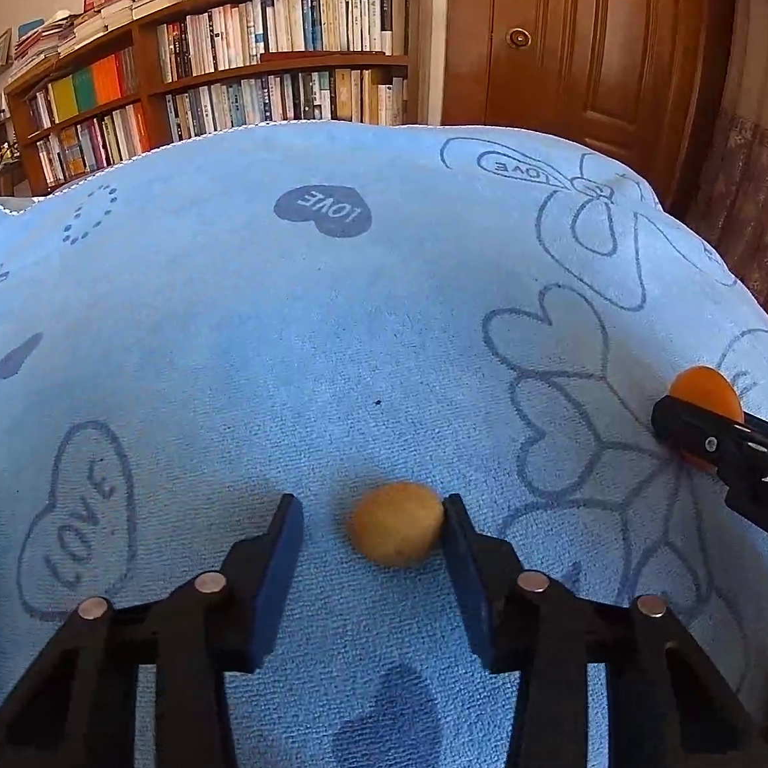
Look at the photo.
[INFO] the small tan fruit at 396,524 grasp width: 2.5cm
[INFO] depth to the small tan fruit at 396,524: 10.6cm
